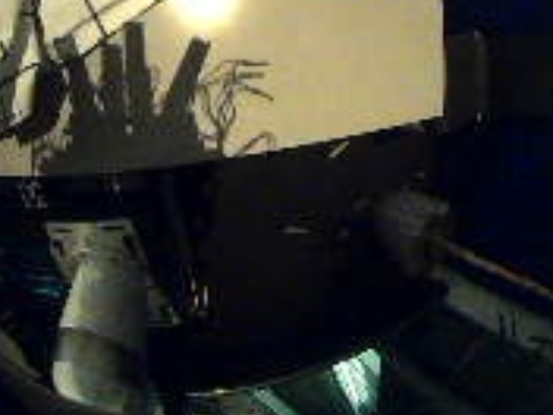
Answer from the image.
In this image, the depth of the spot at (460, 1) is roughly 64 centimetres.
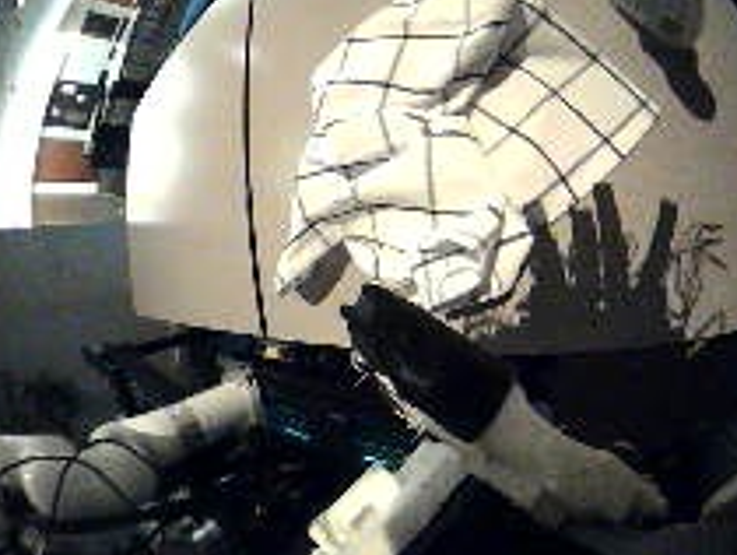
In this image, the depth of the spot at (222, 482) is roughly 33 centimetres.
